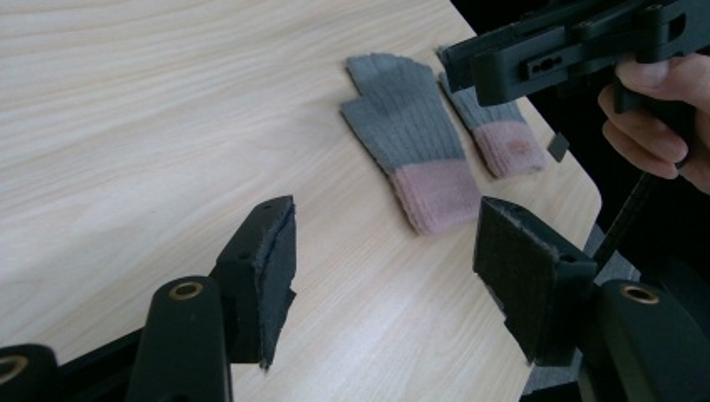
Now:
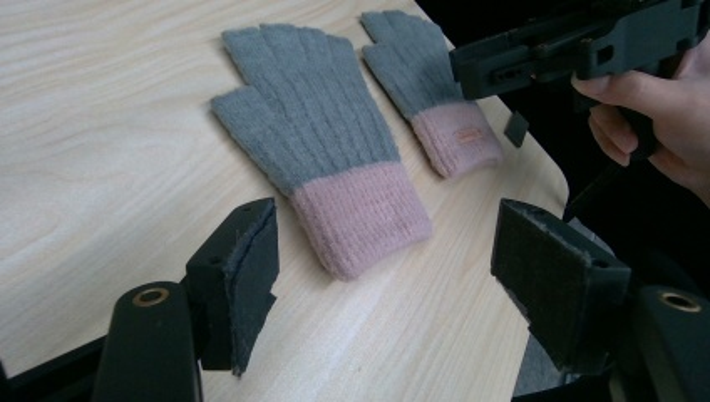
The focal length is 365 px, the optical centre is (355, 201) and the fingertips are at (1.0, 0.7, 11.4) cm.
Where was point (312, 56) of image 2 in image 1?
[405, 77]
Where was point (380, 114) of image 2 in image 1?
[452, 124]
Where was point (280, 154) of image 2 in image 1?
[386, 145]
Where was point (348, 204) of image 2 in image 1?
[431, 184]
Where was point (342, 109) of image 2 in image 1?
[425, 118]
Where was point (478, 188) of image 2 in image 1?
[522, 190]
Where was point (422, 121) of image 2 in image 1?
[483, 132]
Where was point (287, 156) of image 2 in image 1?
[390, 146]
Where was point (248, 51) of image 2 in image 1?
[363, 71]
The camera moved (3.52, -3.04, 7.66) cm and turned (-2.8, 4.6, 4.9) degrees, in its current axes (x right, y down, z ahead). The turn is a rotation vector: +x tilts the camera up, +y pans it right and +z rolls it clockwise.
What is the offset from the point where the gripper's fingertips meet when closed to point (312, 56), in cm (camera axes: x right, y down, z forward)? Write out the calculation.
Match in image 1: (405, 77)
Lens distortion: small
With the camera's turn undone = (405, 77) rotated by (2.8, -4.6, -4.9) degrees = (364, 55)
Disparity in x = 364 - 312 = 52 px
Pixels from centre = 364 - 355 = 9 px
Depth = (focal length · move right - pixels from centre · move ahead) / disparity = (365 · 3.52 - 9 · 7.66) / 52 = (1284.8 - 68.94) / 52 = 1215.86 / 52 = 23.4 cm
Right of the camera = (x - centre x) · depth / focal length = (312 - 355) · 23.4 / 365 = -2.8 cm
Down from the camera = (y - centre y) · depth / focal length = (56 - 201) · 23.4 / 365 = -9.3 cm
Offset = (right, down, depth) - fingertips = (-2.8, -9.3, 23.4) - (1.0, 0.7, 11.4) = (-3.8, -10.0, 12.0) cm
Between the fingers? no
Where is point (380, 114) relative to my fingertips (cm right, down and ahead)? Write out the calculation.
Match in image 1: (452, 124)
Lens distortion: small
With the camera's turn undone = (452, 124) rotated by (2.8, -4.6, -4.9) degrees = (415, 100)
Disparity in x = 415 - 380 = 35 px
Pixels from centre = 415 - 355 = 60 px
Depth = (focal length · move right - pixels from centre · move ahead) / disparity = (365 · 3.52 - 60 · 7.66) / 35 = (1284.8 - 459.6) / 35 = 825.2 / 35 = 23.6 cm
Right of the camera = (x - centre x) · depth / focal length = (380 - 355) · 23.6 / 365 = 1.6 cm
Down from the camera = (y - centre y) · depth / focal length = (114 - 201) · 23.6 / 365 = -5.6 cm
Offset = (right, down, depth) - fingertips = (1.6, -5.6, 23.6) - (1.0, 0.7, 11.4) = (0.6, -6.3, 12.2) cm
Between the fingers? no
